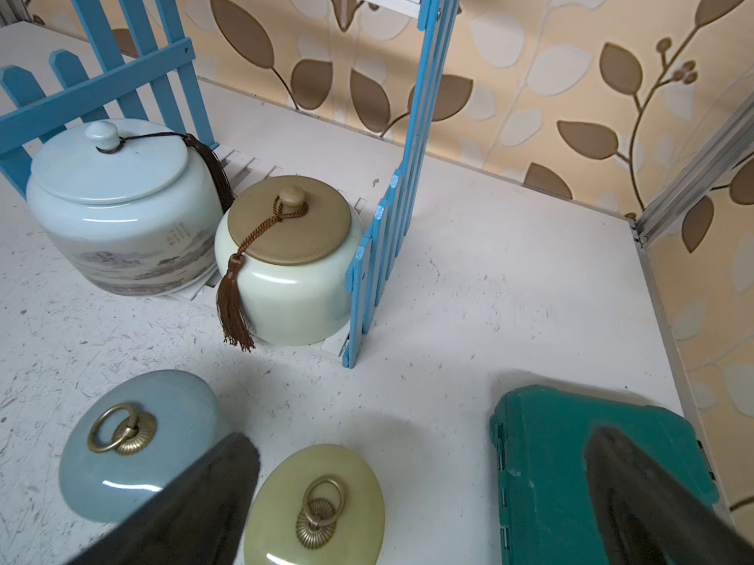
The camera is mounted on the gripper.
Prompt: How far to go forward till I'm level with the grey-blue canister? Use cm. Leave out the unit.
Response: 6.7

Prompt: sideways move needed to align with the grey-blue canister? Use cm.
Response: 16.6 left

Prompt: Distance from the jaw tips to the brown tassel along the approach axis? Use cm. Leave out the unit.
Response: 16.5

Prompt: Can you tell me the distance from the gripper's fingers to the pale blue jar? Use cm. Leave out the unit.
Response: 28.9

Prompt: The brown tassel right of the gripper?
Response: no

